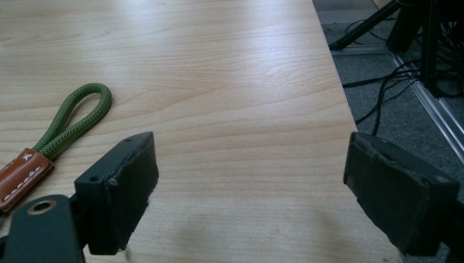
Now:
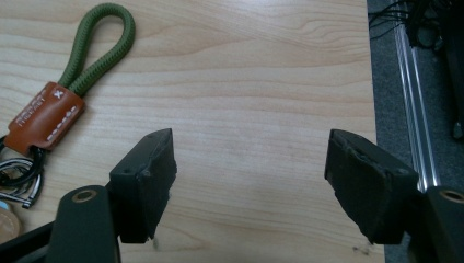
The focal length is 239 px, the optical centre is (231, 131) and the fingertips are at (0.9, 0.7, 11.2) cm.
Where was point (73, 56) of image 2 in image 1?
[52, 126]
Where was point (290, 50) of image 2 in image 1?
[254, 92]
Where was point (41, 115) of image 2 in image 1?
[5, 178]
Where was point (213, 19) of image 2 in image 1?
[181, 81]
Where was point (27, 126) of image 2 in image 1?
out of view
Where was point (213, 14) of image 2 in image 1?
[182, 78]
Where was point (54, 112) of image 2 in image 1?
[18, 173]
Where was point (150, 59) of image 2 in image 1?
[121, 121]
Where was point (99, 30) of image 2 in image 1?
[82, 105]
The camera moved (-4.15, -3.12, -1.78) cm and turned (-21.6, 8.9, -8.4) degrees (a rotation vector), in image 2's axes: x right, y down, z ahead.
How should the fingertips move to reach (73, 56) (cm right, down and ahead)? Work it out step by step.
In image 1: (52, 126)
Lens distortion: small
Without the rotation = (52, 126) rotated by (21.6, -8.9, 8.4) degrees = (-31, -17)
Disparity in x = -31 - 73 = -104 px
Pixels from centre = -31 - 231 = -262 px
Depth = (focal length * move right - pixels from centre * move ahead) / disparity = (239 * (-4.15) - (-262) * (-1.78)) / (-104) = (-991.85 - 466.36) / (-104) = -1458.21 / (-104) = 14.0 cm
Right of the camera = (x - centre x) * depth / focal length = (73 - 231) * 14.0 / 239 = -9.3 cm
Down from the camera = (y - centre y) * depth / focal length = (56 - 131) * 14.0 / 239 = -4.4 cm
Offset = (right, down, depth) - fingertips = (-9.3, -4.4, 14.0) - (0.9, 0.7, 11.2) = (-10.2, -5.1, 2.8) cm
Would closing now pinch that exact spot? no
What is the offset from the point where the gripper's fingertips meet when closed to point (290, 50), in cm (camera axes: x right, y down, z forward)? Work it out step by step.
In image 1: (254, 92)
Lens distortion: small
Without the rotation = (254, 92) rotated by (21.6, -8.9, 8.4) degrees = (231, -9)
Disparity in x = 231 - 290 = -59 px
Pixels from centre = 231 - 231 = 0 px
Depth = (focal length * move right - pixels from centre * move ahead) / disparity = (239 * (-4.15) - 0 * (-1.78)) / (-59) = (-991.85 - 0) / (-59) = -991.85 / (-59) = 16.8 cm
Right of the camera = (x - centre x) * depth / focal length = (290 - 231) * 16.8 / 239 = 4.1 cm
Down from the camera = (y - centre y) * depth / focal length = (50 - 131) * 16.8 / 239 = -5.7 cm
Offset = (right, down, depth) - fingertips = (4.1, -5.7, 16.8) - (0.9, 0.7, 11.2) = (3.2, -6.4, 5.6) cm
Would closing now pinch that exact spot? no
